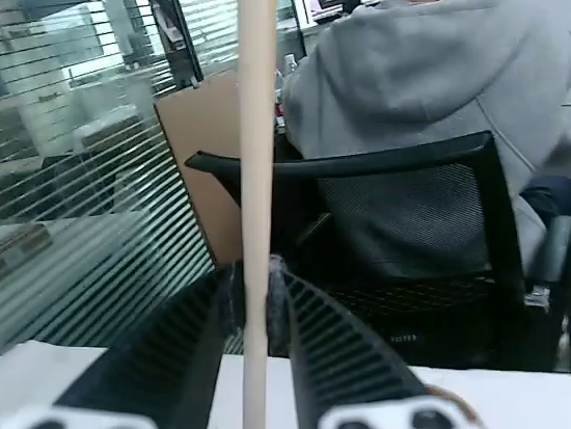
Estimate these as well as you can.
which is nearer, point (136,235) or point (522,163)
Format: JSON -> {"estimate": "point (522,163)"}
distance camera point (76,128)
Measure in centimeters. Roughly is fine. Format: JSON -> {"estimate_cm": 100}
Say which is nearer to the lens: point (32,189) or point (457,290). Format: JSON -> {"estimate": "point (457,290)"}
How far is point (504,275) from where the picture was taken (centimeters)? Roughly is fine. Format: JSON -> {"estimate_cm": 66}
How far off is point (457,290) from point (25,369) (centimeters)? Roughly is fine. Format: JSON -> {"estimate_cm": 66}
